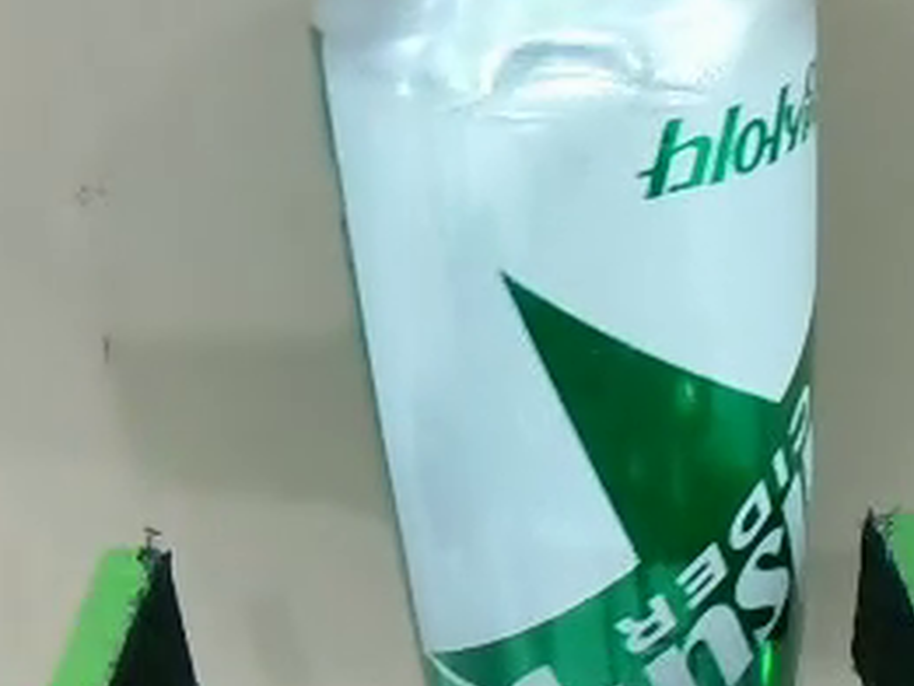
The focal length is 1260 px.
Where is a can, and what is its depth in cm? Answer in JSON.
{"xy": [569, 82], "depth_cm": 10.2}
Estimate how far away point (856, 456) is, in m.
0.179
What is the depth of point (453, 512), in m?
0.132
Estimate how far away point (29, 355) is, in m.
0.186
